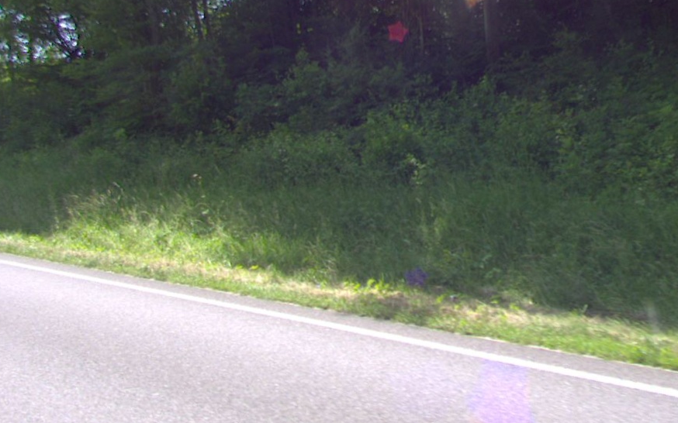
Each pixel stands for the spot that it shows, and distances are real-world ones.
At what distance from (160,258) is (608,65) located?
44.3 feet

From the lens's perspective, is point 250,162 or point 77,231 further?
point 250,162

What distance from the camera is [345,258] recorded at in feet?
39.3

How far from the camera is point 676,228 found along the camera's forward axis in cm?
967

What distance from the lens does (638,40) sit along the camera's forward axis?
69.0 ft

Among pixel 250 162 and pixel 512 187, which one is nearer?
pixel 512 187

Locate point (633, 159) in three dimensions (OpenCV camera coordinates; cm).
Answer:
(487, -83, 1244)

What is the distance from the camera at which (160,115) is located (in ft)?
89.5

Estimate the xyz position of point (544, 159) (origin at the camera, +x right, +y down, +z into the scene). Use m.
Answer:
(3.64, -0.90, 13.40)

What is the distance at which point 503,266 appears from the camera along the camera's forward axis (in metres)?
9.75

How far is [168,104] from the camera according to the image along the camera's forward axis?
87.5ft

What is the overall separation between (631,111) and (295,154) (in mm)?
7140

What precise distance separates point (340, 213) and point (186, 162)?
966 centimetres

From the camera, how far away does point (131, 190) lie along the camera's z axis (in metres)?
21.2

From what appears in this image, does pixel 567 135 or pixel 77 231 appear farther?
pixel 77 231

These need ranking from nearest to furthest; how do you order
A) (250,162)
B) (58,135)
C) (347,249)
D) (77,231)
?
(347,249) < (77,231) < (250,162) < (58,135)

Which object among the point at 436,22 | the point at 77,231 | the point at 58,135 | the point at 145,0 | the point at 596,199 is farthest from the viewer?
the point at 58,135

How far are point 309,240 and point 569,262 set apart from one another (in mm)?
4291

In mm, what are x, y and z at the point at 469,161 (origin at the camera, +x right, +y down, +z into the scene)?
(2540, -933, 14788)

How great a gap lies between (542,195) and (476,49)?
10.4 metres

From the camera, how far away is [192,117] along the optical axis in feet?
80.2

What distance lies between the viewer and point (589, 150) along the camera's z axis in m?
13.7

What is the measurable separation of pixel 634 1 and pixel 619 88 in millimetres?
6576
